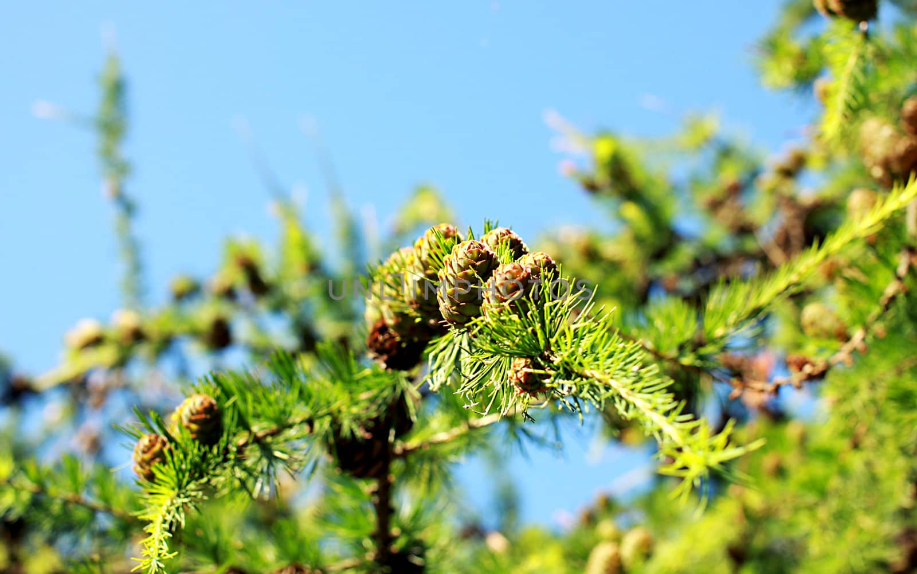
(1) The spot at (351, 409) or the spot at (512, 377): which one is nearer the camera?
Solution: spot at (512, 377)
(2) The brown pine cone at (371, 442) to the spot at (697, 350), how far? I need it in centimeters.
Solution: 10.7
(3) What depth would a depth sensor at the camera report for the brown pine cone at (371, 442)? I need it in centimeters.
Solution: 27.3
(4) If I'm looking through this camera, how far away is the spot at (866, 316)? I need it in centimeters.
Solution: 31.5
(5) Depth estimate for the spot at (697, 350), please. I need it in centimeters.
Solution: 27.8
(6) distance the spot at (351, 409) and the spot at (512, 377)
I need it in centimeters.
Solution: 7.0
